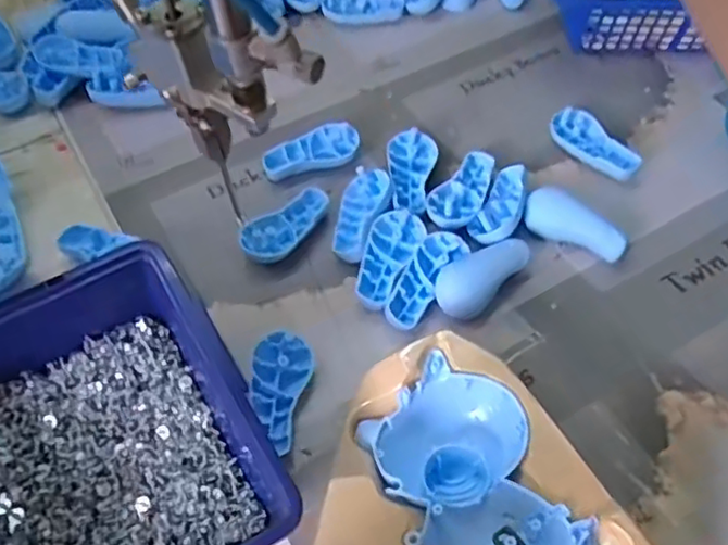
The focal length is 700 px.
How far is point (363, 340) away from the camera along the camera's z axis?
423mm

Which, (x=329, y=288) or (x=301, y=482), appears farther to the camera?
(x=329, y=288)

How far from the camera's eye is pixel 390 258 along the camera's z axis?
0.434m

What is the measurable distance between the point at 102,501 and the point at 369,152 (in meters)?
0.286

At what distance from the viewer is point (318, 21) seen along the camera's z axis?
1.937ft

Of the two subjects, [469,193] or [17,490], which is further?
[469,193]

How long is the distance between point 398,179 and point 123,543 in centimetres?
27.6

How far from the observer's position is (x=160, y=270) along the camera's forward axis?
0.351m

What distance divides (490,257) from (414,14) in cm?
26.8

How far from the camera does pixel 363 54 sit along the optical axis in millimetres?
567

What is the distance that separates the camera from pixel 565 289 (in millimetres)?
423

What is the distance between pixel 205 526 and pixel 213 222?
0.679 ft

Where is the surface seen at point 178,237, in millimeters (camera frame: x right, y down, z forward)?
(-123, -23, 460)

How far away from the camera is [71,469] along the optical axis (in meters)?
0.344

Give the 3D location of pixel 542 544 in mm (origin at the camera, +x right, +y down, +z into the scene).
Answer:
(78, 119, 305)

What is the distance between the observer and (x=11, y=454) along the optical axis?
338 mm

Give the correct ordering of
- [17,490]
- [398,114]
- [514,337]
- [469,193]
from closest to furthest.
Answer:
1. [17,490]
2. [514,337]
3. [469,193]
4. [398,114]

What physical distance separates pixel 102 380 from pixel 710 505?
31.5 centimetres

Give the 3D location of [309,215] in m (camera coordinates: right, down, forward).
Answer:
(-0.036, -0.037, 0.455)

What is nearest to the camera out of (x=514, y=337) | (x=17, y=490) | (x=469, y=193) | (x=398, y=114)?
(x=17, y=490)

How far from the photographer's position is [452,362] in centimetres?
34.8

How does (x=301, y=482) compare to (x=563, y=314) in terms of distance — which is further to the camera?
(x=563, y=314)

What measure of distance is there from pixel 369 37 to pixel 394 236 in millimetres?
224
